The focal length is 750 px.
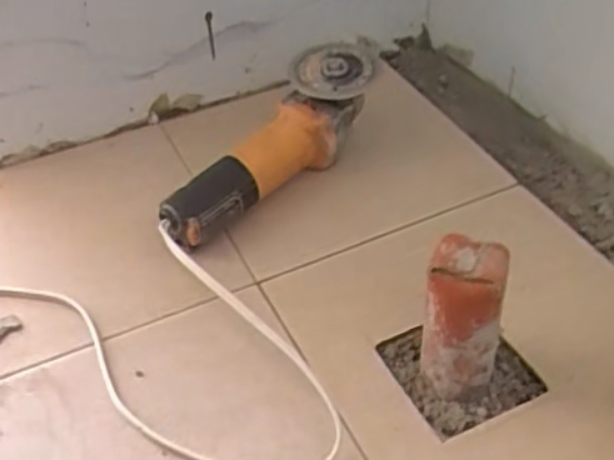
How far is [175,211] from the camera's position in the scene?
685 mm

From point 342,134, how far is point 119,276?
265mm

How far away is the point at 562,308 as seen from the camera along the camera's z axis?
64.0 cm

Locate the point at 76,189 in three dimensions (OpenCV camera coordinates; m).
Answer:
(-0.247, -0.044, 0.800)

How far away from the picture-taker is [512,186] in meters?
0.77

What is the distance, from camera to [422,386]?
59.9 centimetres

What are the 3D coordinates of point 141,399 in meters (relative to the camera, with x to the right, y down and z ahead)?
(-0.132, 0.136, 0.598)

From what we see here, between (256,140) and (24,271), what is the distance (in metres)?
0.25

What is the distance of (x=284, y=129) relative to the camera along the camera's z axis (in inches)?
28.91

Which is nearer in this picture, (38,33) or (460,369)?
(460,369)

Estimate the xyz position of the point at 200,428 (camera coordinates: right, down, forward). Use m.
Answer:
(-0.082, 0.152, 0.574)

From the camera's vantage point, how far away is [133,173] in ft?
2.65

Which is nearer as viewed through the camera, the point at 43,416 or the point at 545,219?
the point at 43,416

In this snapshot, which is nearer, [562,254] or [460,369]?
[460,369]

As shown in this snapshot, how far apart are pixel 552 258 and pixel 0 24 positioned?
22.01 inches

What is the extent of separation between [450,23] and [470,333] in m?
0.50

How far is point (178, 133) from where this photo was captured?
87.0 cm

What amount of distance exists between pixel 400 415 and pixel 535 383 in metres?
0.11

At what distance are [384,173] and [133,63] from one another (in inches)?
11.58

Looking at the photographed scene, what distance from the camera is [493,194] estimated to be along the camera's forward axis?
2.497 feet

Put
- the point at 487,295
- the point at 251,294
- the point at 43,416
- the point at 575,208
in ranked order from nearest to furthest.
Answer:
the point at 487,295 → the point at 43,416 → the point at 251,294 → the point at 575,208

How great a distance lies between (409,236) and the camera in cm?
72.7

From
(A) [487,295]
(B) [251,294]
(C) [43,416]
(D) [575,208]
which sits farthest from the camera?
(D) [575,208]
